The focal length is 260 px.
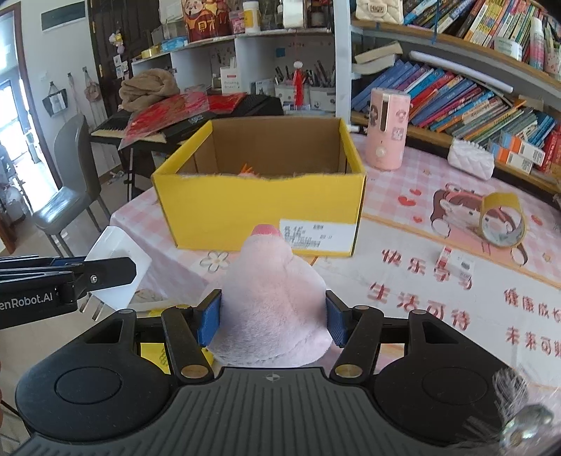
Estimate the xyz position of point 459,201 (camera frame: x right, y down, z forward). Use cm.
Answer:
(35.7, -6.1, 40.3)

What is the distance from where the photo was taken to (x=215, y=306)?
0.108 meters

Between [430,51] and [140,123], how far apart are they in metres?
0.972

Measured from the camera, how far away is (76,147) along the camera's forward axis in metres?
1.020

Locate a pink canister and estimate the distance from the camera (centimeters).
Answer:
(387, 130), 43.8 centimeters

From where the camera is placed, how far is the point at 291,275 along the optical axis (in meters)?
0.113

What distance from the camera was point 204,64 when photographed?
107.0cm

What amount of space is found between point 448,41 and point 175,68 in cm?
106.8

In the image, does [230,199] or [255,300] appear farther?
[230,199]

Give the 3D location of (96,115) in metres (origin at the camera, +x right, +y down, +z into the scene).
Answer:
(-1.661, -1.124, 1.896)

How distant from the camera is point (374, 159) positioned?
493mm

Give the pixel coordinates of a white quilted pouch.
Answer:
[472, 158]

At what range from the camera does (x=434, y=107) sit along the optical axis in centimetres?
55.9

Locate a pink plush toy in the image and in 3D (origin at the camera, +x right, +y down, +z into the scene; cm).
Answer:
(272,295), at (0.0, 2.6, 10.7)

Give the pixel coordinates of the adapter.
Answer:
(116, 253)

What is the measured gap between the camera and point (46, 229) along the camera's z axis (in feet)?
3.295

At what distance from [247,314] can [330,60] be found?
100.0 cm

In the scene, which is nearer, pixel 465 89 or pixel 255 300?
pixel 255 300

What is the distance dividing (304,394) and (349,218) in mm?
249

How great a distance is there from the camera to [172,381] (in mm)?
53

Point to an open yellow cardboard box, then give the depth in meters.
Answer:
[259, 210], 0.287 meters

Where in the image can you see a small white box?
[459, 261]

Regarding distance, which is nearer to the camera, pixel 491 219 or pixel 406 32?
pixel 491 219
